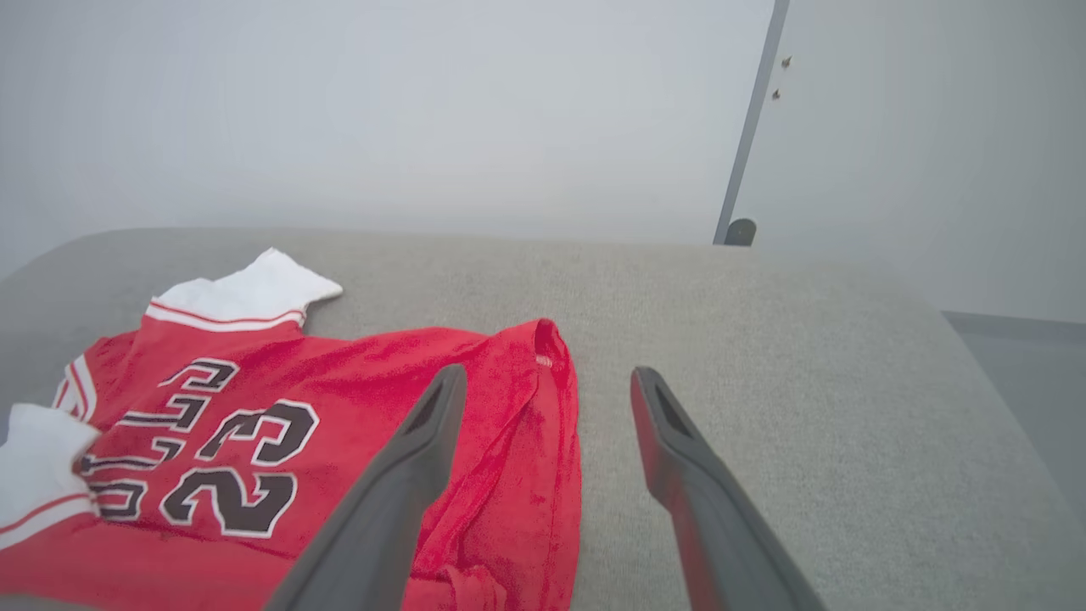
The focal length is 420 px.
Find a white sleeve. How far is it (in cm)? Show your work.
Location: (265, 294)
Endpoints: (155, 298), (333, 282)
Size in pixels = sqrt((333 - 155)^2 + (298 - 282)^2) = 179 px
Real size: about 16.1 cm
Distance from the camera = focal length * real size / size in pixels = 420 * 16.1 / 179 = 37.8 cm
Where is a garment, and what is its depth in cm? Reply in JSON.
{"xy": [247, 412], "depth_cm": 28.3}
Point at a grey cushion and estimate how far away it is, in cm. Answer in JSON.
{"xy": [827, 380], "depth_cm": 30.1}
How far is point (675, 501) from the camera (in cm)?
7.6
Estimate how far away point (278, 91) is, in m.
0.568
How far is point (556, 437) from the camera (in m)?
0.263
